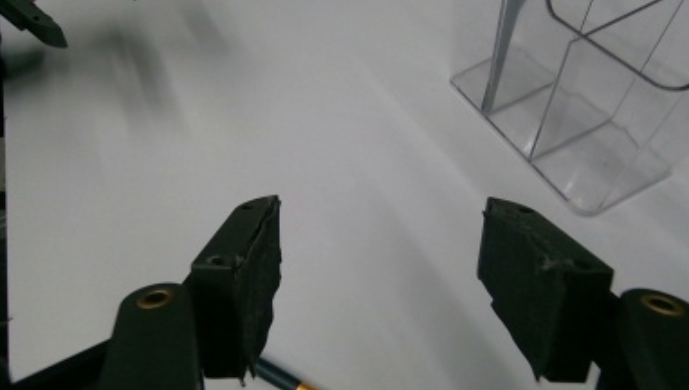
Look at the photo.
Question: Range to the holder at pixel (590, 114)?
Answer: 16.5 centimeters

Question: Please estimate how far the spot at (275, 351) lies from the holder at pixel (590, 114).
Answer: 17.9 centimeters

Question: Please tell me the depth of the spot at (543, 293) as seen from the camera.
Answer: 7.3 centimeters

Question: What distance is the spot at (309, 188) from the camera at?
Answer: 24.2 centimeters

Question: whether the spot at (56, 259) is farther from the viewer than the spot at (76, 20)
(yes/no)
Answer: no

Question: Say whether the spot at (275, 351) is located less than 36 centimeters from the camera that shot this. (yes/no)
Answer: yes

